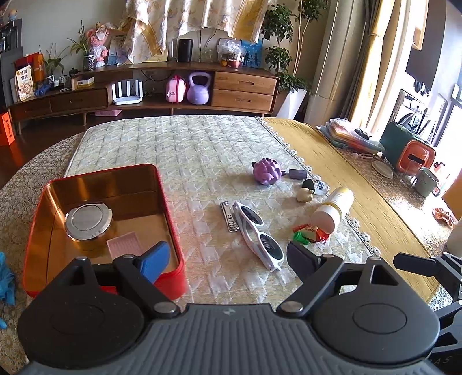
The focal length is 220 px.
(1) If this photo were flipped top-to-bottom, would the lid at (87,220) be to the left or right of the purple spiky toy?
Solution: Left.
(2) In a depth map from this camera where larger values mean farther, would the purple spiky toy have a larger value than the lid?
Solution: Yes.
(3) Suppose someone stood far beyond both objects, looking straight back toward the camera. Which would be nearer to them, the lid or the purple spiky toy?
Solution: The purple spiky toy.
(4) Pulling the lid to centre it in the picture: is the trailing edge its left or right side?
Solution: Left.
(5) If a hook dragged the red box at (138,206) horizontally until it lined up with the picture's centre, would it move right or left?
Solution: Right.
